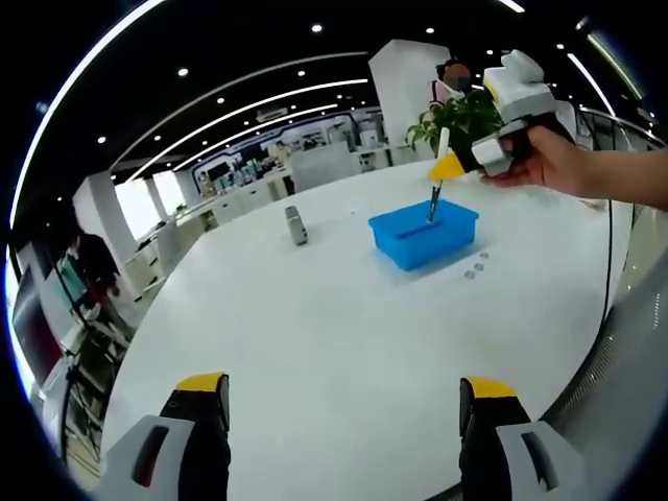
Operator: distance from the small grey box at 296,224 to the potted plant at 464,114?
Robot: 0.592 metres
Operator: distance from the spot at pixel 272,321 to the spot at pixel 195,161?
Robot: 6.321 metres
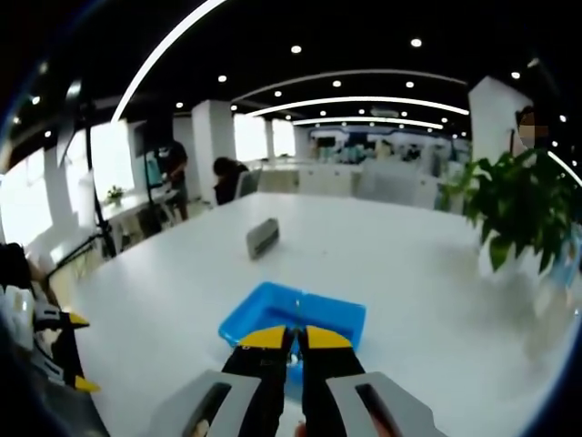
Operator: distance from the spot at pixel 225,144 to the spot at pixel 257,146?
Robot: 1.673 metres
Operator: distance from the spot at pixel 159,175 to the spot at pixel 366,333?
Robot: 1.955 metres
